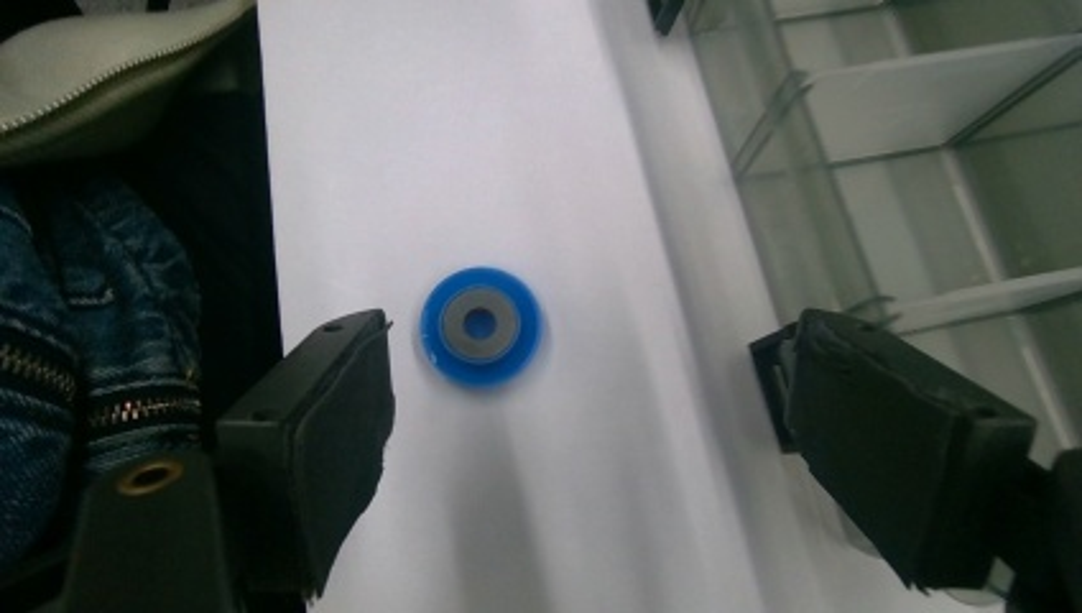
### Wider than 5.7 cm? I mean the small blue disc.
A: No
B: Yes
A

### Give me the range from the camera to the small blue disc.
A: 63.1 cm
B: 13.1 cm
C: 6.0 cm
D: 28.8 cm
B

